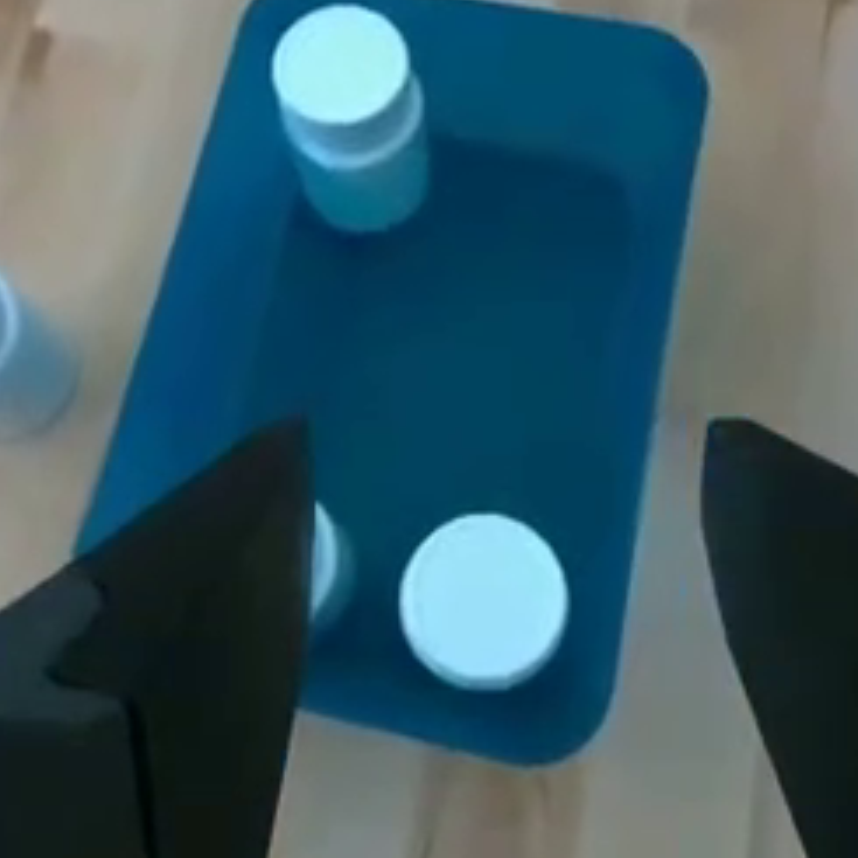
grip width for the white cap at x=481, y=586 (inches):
1.4
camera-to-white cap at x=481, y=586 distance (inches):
9.7
